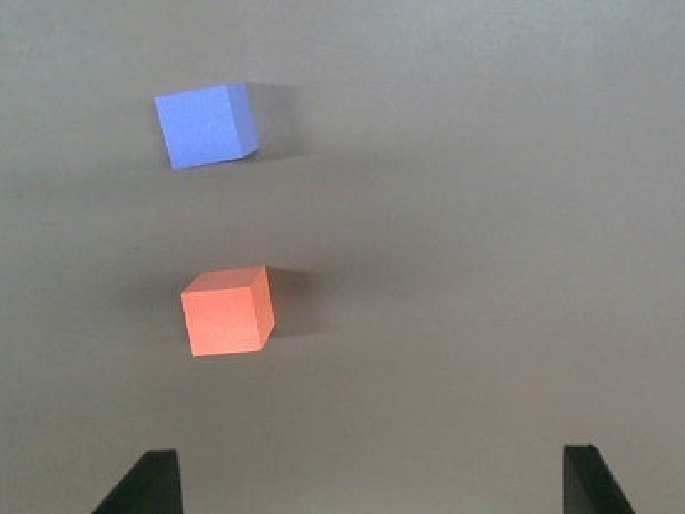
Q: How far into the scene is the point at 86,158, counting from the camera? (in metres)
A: 0.621 m
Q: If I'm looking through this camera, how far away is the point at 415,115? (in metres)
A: 0.572 m
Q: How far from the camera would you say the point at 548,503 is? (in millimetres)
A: 677 mm
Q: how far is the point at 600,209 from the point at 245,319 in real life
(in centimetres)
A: 33.7 cm
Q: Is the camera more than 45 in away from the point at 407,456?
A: No
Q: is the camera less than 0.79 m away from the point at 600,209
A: Yes
